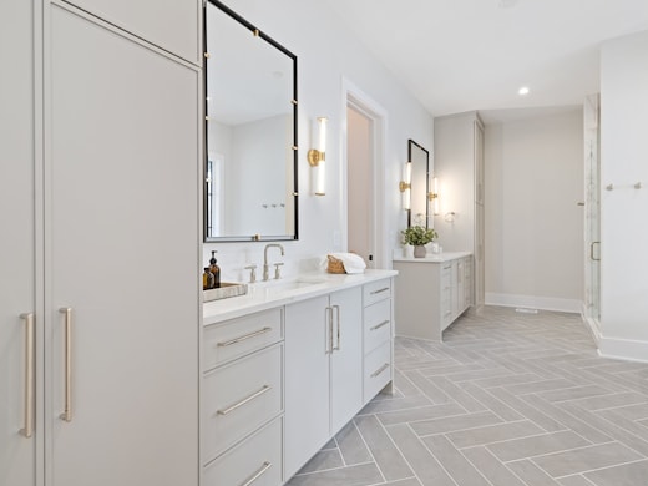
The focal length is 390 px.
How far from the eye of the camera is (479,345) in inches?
160

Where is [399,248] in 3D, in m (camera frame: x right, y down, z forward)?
(0.89, 0.06, 4.51)

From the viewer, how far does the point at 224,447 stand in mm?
1415

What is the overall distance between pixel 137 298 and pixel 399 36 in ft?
10.9

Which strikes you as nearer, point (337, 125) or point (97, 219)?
point (97, 219)

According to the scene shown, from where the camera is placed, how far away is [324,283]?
228 cm

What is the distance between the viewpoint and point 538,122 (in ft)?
19.2

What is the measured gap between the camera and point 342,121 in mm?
3149

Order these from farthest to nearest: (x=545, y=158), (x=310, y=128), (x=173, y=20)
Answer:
1. (x=545, y=158)
2. (x=310, y=128)
3. (x=173, y=20)

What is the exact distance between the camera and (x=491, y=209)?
20.7 feet

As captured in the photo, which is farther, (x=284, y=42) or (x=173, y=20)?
(x=284, y=42)

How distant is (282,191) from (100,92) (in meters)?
1.54

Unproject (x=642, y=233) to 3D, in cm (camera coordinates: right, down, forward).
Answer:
(290, -9, 339)

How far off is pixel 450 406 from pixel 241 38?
263cm

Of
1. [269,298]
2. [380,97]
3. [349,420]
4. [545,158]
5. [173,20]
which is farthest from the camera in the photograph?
[545,158]

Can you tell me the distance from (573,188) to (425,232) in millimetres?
2940

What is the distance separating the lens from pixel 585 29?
3.27 m

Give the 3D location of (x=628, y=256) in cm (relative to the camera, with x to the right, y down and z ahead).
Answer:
(281, 12, 345)

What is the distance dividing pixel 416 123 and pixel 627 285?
2.98 m

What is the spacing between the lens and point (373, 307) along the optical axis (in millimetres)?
2535

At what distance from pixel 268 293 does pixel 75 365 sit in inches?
37.0

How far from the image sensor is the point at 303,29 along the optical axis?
2.68 metres

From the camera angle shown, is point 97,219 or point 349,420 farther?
point 349,420
